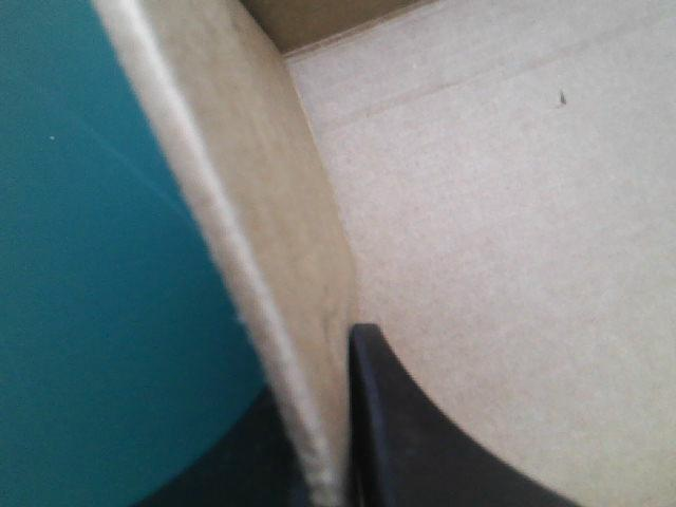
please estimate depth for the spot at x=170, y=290 187 mm
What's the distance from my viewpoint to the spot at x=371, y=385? 89 mm
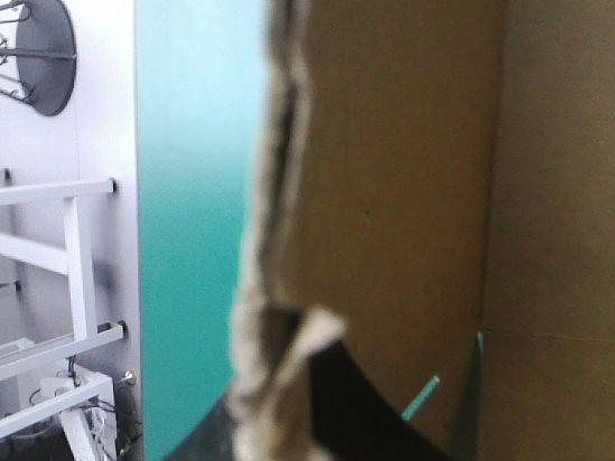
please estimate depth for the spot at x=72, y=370 2294 mm
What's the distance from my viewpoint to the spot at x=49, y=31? 2059 mm
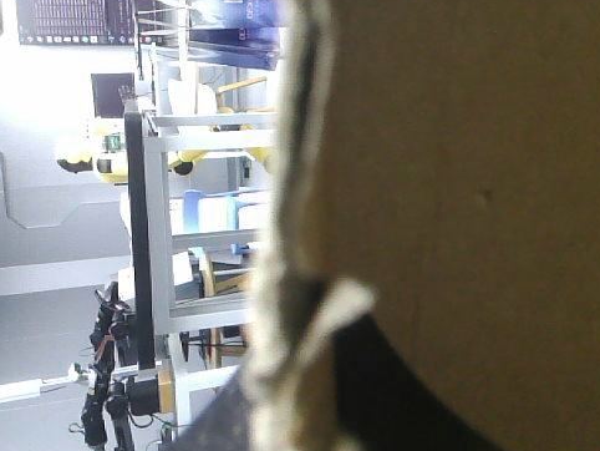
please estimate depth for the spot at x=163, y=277 1657 mm
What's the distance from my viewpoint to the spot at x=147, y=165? 1567 mm
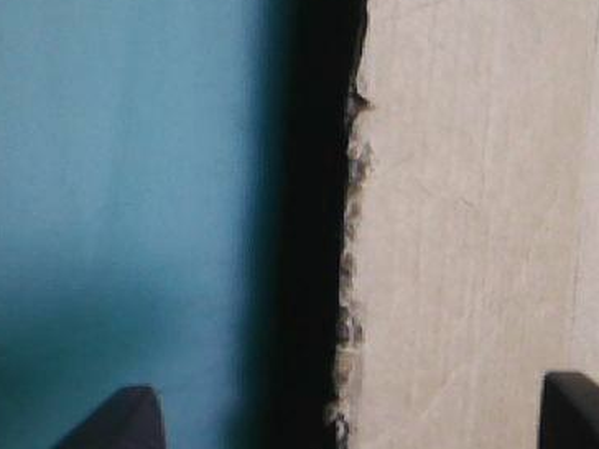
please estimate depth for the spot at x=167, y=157 171 mm
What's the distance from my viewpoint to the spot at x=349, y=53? 194 mm
